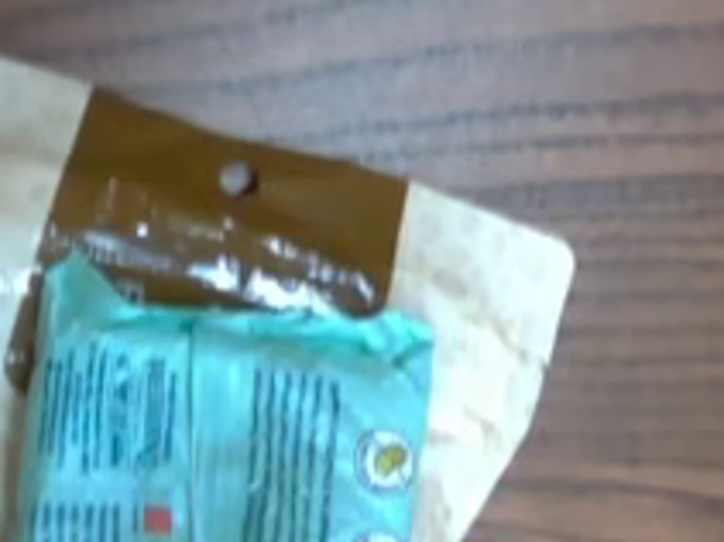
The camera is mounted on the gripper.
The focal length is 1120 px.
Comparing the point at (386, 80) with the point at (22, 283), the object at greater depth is the point at (386, 80).
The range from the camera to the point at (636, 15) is 10.0 in.
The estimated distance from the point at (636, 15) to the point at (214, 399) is 5.1 in.
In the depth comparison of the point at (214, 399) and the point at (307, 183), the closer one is the point at (214, 399).
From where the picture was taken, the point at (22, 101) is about 8.7 in away.
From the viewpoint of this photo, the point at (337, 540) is 7.9 in away.
